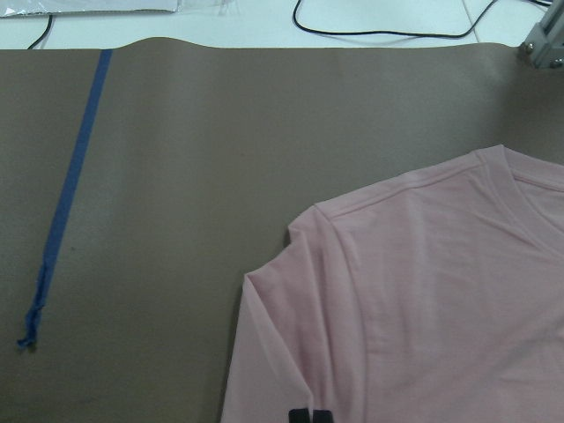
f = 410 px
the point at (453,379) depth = 23.3 centimeters
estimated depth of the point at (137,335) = 24.2 centimeters
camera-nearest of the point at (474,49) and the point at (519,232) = The point at (519,232)
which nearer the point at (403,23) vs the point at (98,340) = The point at (98,340)
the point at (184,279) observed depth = 25.9 centimeters
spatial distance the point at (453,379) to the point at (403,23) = 47.1 centimeters
